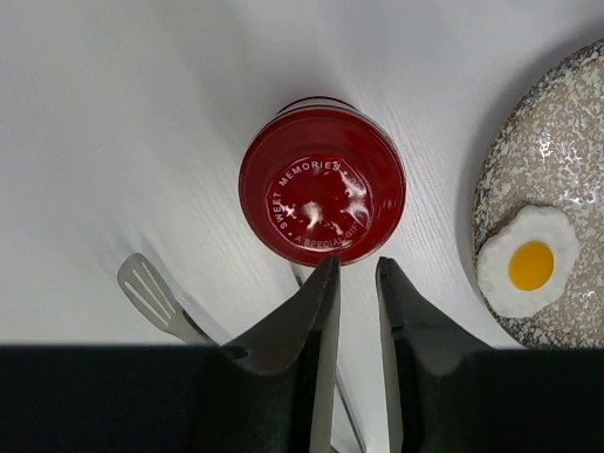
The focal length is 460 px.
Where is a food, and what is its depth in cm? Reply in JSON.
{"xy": [523, 267], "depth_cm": 34.7}
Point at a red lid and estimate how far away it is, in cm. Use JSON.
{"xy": [321, 178], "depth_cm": 21.1}
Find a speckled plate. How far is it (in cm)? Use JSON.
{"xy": [560, 156], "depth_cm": 34.3}
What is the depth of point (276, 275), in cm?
34.8
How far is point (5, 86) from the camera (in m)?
0.291
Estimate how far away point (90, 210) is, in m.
0.318
